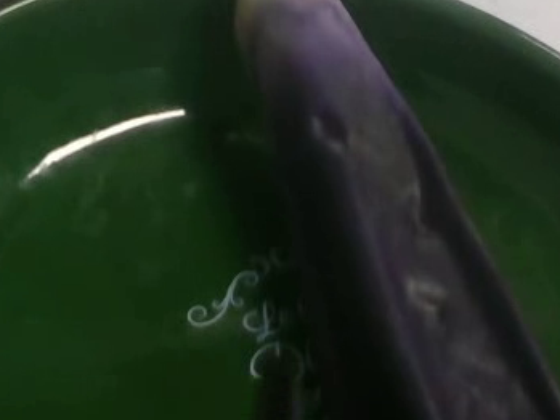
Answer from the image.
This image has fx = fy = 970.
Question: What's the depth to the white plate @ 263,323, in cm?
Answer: not in this picture

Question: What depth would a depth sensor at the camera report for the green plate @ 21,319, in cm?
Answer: 21.5

